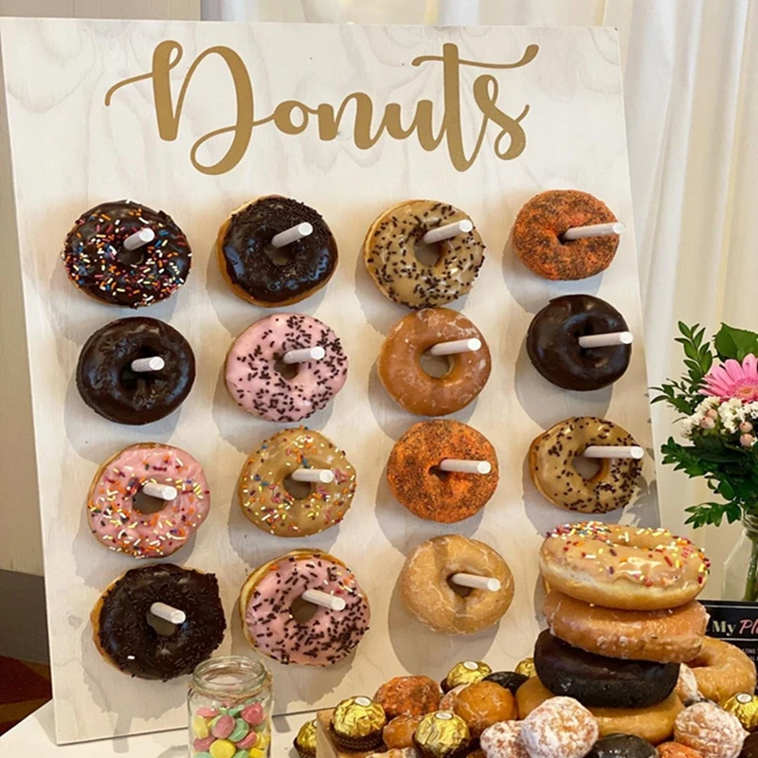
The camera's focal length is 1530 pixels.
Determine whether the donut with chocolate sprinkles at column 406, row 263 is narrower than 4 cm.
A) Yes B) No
B) No

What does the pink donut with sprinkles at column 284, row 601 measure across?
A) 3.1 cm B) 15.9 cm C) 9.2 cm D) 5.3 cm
C) 9.2 cm

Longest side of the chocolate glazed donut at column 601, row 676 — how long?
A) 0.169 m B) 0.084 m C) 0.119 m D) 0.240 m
B) 0.084 m

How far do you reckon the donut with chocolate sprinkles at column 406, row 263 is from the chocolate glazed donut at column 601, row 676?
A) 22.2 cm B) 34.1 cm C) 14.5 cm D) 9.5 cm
B) 34.1 cm

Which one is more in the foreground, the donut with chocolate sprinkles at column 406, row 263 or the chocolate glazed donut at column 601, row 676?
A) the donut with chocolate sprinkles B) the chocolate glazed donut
B) the chocolate glazed donut

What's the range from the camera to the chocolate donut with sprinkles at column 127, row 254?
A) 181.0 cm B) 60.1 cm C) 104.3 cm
C) 104.3 cm

